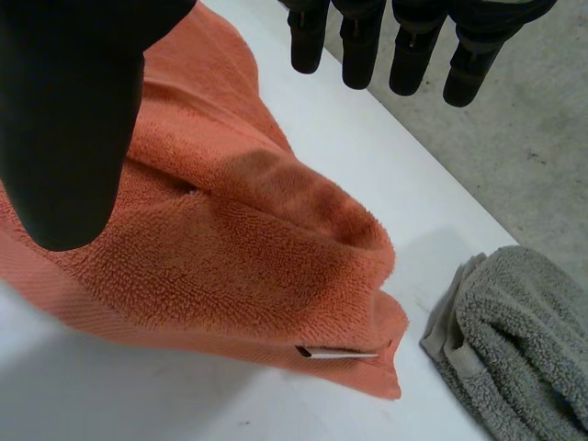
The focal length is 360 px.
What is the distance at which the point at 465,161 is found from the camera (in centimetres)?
61.3

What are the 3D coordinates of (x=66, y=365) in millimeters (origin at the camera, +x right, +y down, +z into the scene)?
(-90, 59, 144)

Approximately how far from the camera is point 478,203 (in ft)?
2.02

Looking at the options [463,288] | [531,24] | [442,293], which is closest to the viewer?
[463,288]

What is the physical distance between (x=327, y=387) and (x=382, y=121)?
1.559 ft

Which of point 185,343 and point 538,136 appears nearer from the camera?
point 185,343

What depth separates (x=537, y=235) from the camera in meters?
0.59

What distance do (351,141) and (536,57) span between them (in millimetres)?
323

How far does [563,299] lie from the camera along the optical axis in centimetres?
30.3

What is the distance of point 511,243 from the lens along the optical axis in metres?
0.58

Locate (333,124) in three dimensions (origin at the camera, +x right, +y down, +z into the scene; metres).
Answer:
(0.053, -0.115, 0.449)

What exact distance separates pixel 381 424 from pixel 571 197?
52.9cm

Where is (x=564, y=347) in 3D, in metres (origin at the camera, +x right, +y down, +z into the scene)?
(0.172, 0.082, 0.225)

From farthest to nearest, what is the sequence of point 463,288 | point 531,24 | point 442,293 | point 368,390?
point 531,24 → point 442,293 → point 463,288 → point 368,390

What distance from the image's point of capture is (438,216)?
1.515 ft

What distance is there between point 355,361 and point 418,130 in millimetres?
522

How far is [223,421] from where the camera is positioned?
0.16m

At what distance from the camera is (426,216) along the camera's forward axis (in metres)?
0.44

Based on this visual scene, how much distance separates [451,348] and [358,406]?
88mm

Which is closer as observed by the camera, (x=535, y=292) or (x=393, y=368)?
(x=393, y=368)

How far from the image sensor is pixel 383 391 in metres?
0.22

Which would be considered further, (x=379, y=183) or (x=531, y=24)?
(x=531, y=24)
